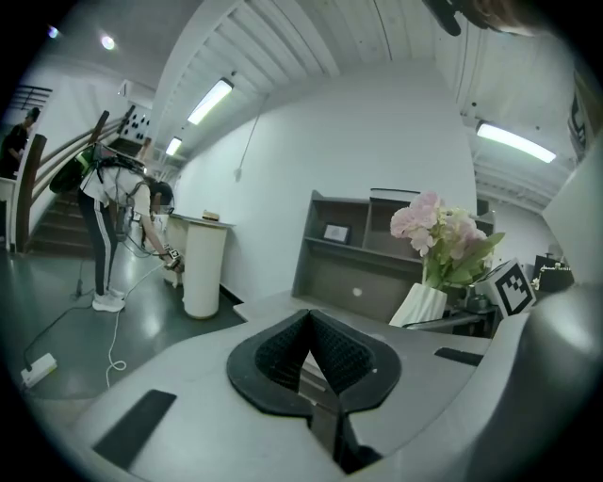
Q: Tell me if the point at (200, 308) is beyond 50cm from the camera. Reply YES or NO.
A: YES
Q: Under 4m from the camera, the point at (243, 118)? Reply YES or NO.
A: YES
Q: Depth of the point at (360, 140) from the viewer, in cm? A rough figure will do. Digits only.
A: 78
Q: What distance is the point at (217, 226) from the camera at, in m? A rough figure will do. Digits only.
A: 0.95
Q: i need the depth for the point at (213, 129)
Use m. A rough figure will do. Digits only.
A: 2.30
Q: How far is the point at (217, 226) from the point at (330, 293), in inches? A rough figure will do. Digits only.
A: 36
